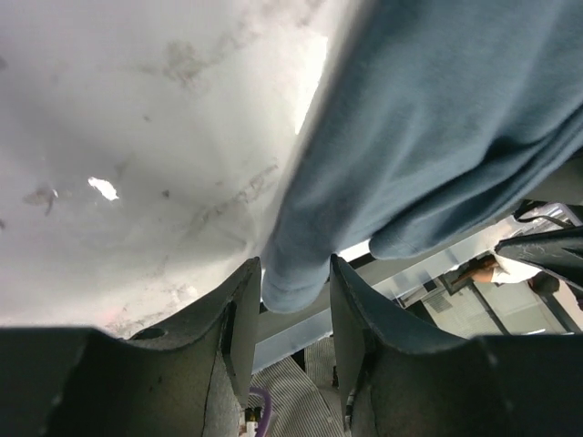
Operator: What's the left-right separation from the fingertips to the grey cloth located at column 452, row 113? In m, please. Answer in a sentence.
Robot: The left-right offset of the grey cloth located at column 452, row 113 with respect to the end effector is 0.047 m to the right.
